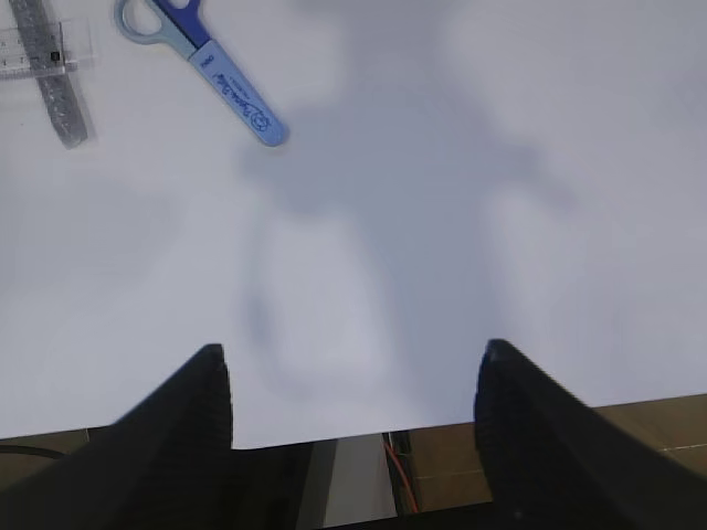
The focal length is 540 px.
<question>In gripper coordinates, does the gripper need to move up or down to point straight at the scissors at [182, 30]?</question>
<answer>up</answer>
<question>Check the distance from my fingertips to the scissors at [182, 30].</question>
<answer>0.258 m</answer>
